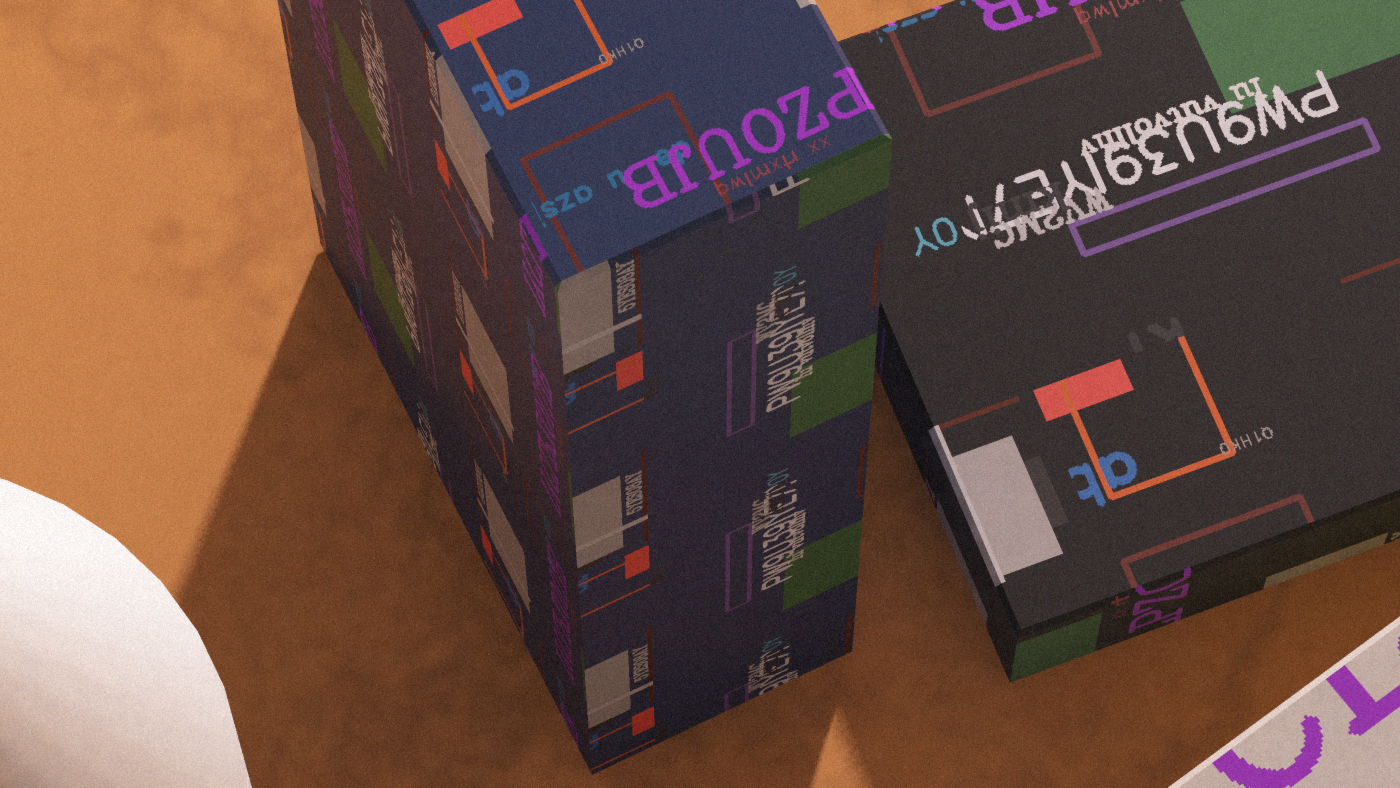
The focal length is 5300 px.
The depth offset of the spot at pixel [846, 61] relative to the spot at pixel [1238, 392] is -0.151m.
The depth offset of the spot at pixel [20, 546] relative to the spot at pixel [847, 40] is -0.231m.
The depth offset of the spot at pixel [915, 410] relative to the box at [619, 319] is 0.149m.
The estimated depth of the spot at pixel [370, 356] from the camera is 0.748m.
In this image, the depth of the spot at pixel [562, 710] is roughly 0.724m.
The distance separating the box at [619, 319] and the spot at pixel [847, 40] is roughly 0.172m.
